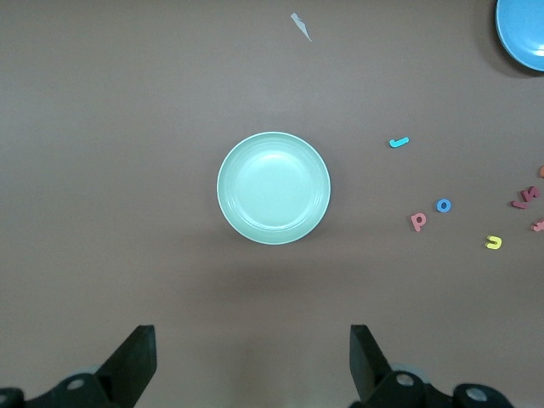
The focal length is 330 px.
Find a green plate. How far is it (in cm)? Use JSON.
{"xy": [273, 180], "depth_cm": 59.1}
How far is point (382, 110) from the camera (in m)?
0.574
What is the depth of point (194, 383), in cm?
66.6
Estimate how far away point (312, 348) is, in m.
0.649
